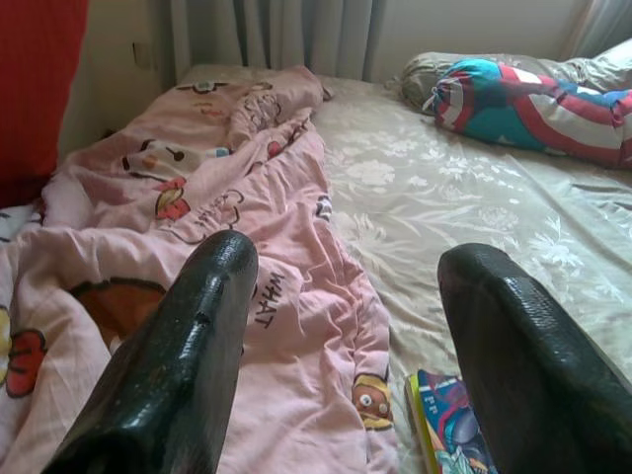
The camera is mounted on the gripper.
Which has the larger depth value, pixel (36, 251) or pixel (617, 25)? pixel (617, 25)
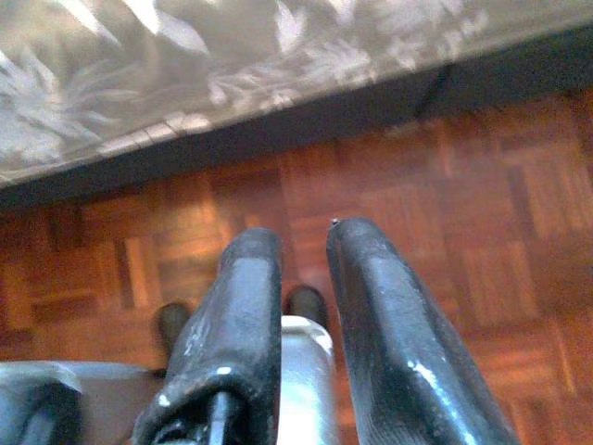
Which has the larger depth value, pixel (192, 99) or pixel (324, 161)? pixel (324, 161)
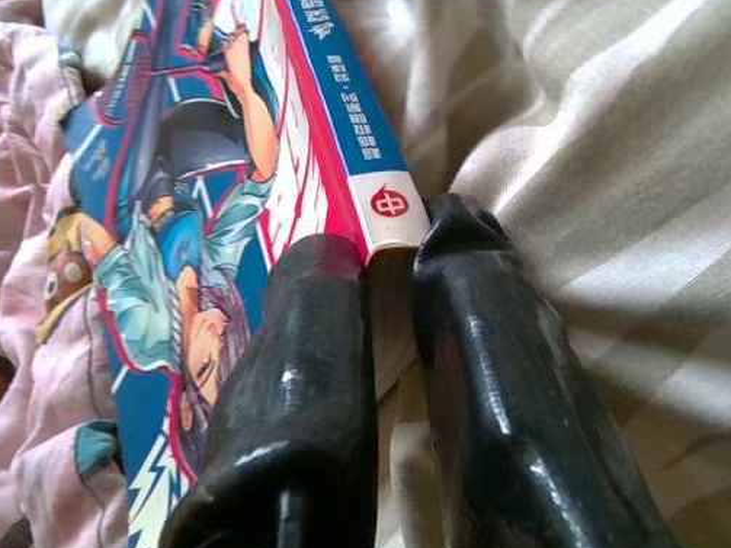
Which has the larger depth value, pixel (31, 85) or pixel (666, 467)? pixel (31, 85)
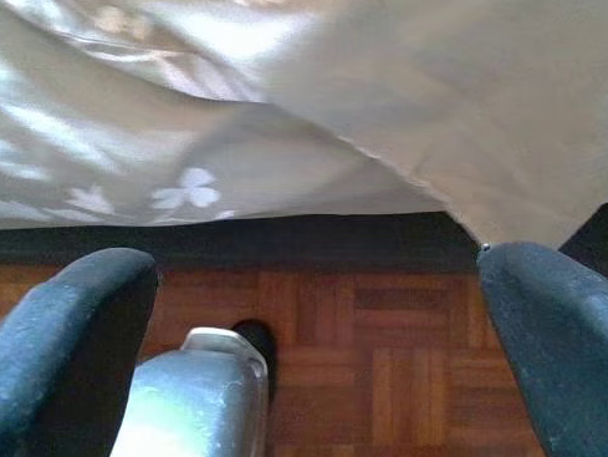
Which has the larger depth value, pixel (255, 49) or pixel (54, 310)? pixel (255, 49)
